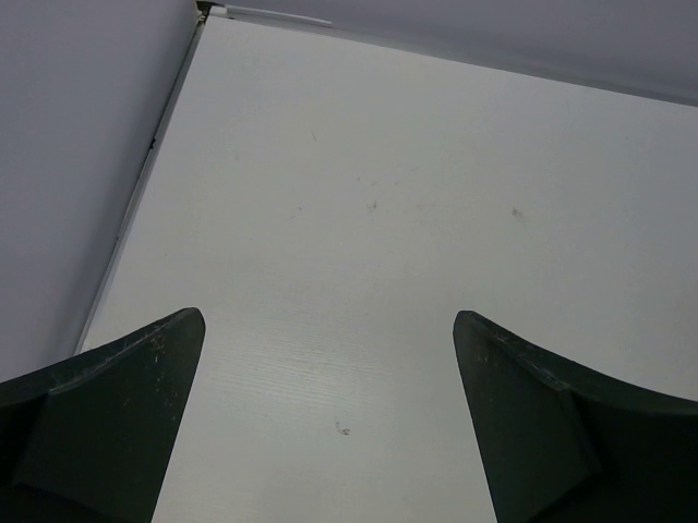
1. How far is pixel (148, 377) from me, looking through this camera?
Pixel (148, 377) appears at a camera distance of 10.8cm.
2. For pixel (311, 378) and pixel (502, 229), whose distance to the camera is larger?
Checking pixel (311, 378) against pixel (502, 229), the farther from the camera turns out to be pixel (502, 229).
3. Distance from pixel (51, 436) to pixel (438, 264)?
A string stretched from pixel (438, 264) to pixel (51, 436) would measure 47.5cm.
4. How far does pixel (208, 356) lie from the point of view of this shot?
Relative to the camera, pixel (208, 356) sits at a depth of 45.4cm.
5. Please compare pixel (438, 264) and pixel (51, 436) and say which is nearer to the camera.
When pixel (438, 264) and pixel (51, 436) are compared by distance to the camera, the closer is pixel (51, 436).
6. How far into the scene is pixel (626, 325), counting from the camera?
From the viewpoint of this photo, pixel (626, 325) is 51.1cm away.
